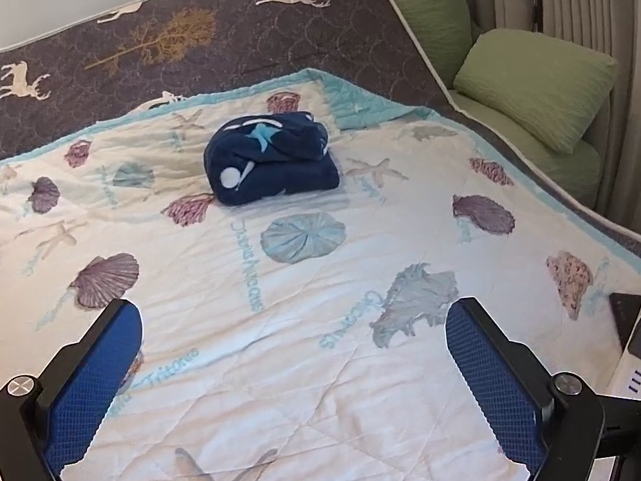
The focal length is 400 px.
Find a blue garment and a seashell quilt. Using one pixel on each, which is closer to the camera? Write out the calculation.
Blue garment: pixel (265, 155), depth: about 59.7 cm
Seashell quilt: pixel (297, 420), depth: about 27.4 cm
Comparison: 27.4 < 59.7
Answer: seashell quilt
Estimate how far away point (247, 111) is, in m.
1.001
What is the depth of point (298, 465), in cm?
23.3
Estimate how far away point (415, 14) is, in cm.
121.1
